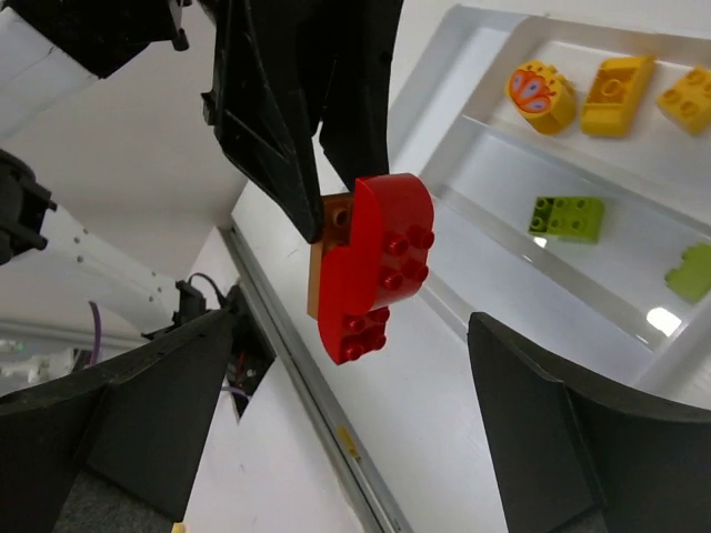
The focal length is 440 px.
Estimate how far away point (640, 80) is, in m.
0.319
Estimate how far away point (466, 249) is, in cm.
41.2
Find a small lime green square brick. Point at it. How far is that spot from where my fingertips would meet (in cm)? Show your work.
Where the fingertips would meet: pixel (348, 319), depth ≈ 14.9 cm
Small lime green square brick: pixel (571, 219), depth ≈ 32.4 cm
Ahead = object depth - fingertip depth = 32.4 - 14.9 = 17.5 cm
Right of the fingertips ≈ 16.0 cm
Down from the fingertips ≈ -5.2 cm
Straight-line distance = sqrt(ahead^2 + right^2 + down^2) = sqrt(17.5^2 + 16.0^2 + (-5.2)^2) = 24.3 cm
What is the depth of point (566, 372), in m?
0.091
